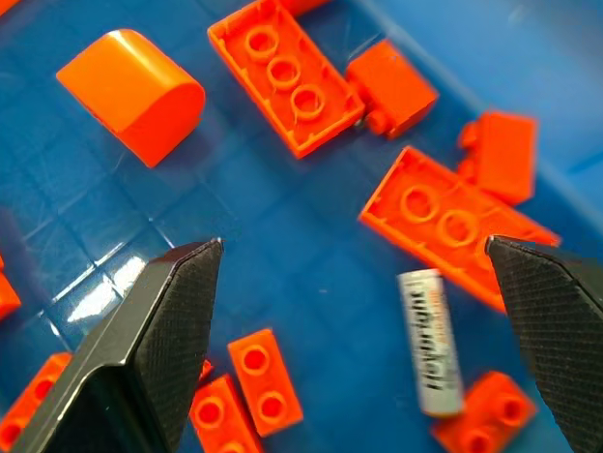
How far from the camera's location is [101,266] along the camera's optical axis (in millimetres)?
140

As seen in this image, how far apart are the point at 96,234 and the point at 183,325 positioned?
3.50 inches

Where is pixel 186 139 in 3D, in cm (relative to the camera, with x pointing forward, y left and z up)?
(15.0, 4.6, 3.4)

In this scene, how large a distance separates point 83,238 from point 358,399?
11.6cm

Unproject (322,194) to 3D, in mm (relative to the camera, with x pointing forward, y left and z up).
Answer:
(145, -8, 12)

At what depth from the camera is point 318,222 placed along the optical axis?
14.3 cm

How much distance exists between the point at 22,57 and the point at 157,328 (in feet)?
0.51

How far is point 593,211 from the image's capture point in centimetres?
14.0

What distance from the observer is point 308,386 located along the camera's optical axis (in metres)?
0.13

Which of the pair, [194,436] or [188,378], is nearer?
[188,378]

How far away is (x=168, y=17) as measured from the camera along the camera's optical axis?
162mm

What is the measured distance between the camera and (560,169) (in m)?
0.14

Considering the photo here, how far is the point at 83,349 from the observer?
6.0cm

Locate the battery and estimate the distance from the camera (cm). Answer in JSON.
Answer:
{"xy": [432, 354], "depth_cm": 12.1}

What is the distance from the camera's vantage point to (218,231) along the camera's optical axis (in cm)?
14.1

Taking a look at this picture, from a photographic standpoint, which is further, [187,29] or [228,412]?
[187,29]

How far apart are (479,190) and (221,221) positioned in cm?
9.3
